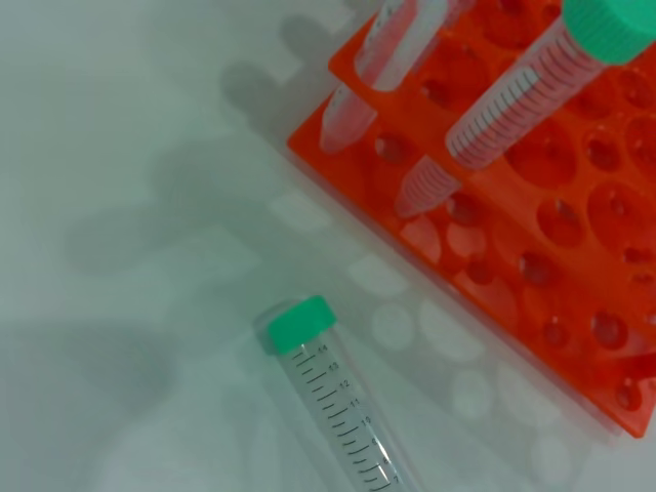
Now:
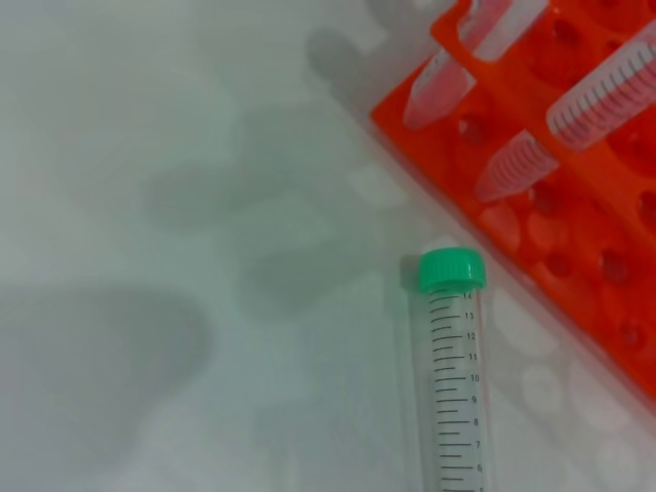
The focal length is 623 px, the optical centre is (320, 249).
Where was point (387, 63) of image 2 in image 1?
[303, 89]
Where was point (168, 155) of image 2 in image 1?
[88, 200]
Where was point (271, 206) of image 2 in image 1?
[195, 241]
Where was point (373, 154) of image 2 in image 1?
[295, 180]
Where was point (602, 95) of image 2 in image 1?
[491, 120]
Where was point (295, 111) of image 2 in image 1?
[214, 145]
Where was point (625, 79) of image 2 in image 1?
[508, 105]
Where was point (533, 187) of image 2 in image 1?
[451, 198]
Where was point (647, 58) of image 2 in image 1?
[524, 86]
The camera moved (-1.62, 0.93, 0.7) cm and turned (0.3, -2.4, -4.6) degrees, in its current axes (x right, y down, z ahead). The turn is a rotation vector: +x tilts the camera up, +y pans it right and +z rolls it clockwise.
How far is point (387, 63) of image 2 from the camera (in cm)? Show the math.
Match in image 1: (303, 89)
Lens distortion: small
Corrected for the turn = (303, 89) rotated by (-0.3, 2.4, 4.6) degrees = (342, 93)
Disparity in x = 342 - 387 = -45 px
Pixels from centre = 342 - 320 = 22 px
Depth = (focal length · move right - pixels from centre · move ahead) / disparity = (623 · (-1.62) - 22 · 0.7) / (-45) = (-1009.26 - 15.4) / (-45) = -1024.66 / (-45) = 22.8 cm
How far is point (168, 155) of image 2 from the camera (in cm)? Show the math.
Match in image 1: (88, 200)
Lens distortion: small
Corrected for the turn = (88, 200) rotated by (-0.3, 2.4, 4.6) degrees = (122, 187)
Disparity in x = 122 - 168 = -46 px
Pixels from centre = 122 - 320 = -198 px
Depth = (focal length · move right - pixels from centre · move ahead) / disparity = (623 · (-1.62) - (-198) · 0.7) / (-46) = (-1009.26 - (-138.6)) / (-46) = -870.66 / (-46) = 18.9 cm
